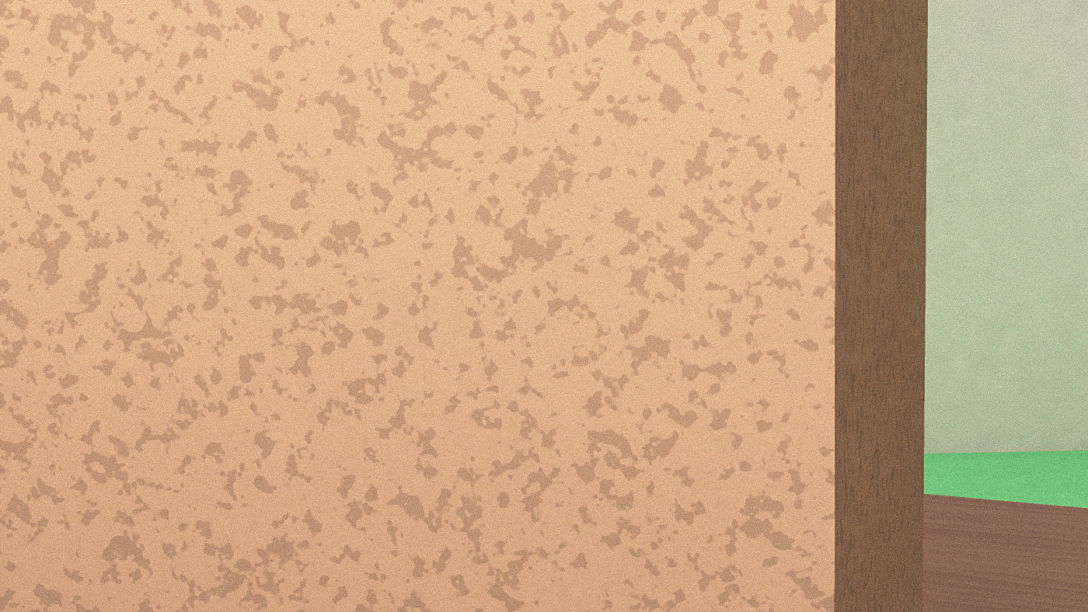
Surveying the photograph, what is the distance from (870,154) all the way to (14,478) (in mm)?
166

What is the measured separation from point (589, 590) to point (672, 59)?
88 millimetres

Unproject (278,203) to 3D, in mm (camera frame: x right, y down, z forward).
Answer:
(-43, -17, 408)

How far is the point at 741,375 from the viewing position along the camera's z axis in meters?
0.398

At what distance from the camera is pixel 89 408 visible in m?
0.422

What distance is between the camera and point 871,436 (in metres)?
0.484

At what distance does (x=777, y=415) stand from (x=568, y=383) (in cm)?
3.4

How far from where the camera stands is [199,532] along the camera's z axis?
42.2cm

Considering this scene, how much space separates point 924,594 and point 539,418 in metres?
0.389

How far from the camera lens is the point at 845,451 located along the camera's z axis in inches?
16.57

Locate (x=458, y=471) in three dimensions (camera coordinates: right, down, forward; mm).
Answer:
(-14, 27, 411)

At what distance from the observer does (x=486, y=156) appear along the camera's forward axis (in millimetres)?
400

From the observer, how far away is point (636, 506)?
406 mm

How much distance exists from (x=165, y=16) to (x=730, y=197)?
0.096m

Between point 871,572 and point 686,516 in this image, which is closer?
point 686,516

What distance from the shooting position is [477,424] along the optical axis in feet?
1.341

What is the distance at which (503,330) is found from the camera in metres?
0.405

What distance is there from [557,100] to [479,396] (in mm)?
50

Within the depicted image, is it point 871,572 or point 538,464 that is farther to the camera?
point 871,572

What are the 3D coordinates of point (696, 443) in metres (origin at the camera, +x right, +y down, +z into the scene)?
(0.025, 0.022, 0.402)
